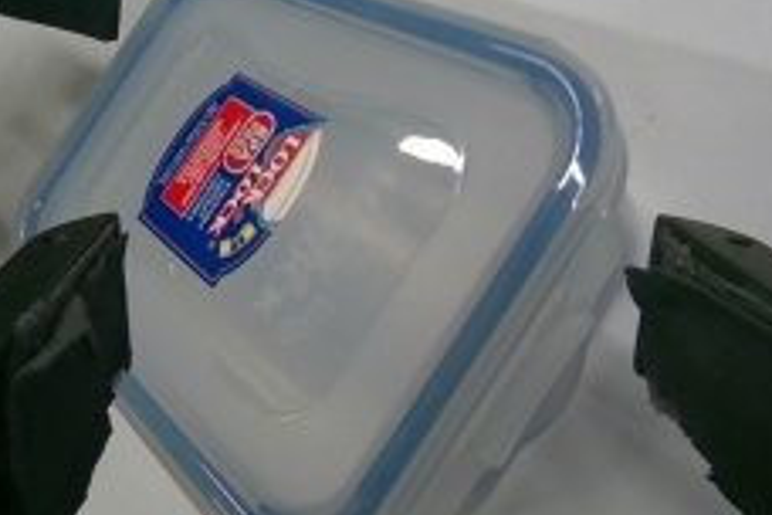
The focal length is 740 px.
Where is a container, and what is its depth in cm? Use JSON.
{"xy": [350, 150], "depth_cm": 12.7}
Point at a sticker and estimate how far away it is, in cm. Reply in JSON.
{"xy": [228, 177], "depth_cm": 14.0}
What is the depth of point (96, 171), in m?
0.17
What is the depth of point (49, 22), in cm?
21.6
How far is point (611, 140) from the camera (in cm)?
10.6
